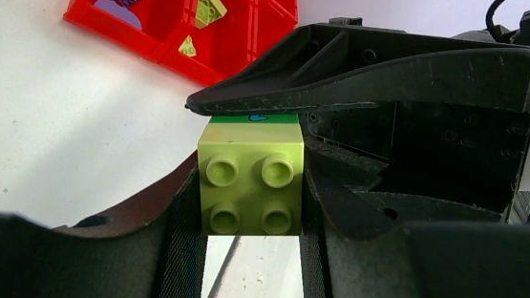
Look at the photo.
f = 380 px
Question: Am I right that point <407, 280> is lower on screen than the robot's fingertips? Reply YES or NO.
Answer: YES

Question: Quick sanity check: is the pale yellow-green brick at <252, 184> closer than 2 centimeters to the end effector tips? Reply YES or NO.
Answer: NO

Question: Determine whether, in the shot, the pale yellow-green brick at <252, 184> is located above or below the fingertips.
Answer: Below

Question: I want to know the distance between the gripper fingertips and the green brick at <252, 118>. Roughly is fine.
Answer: About 2 centimeters

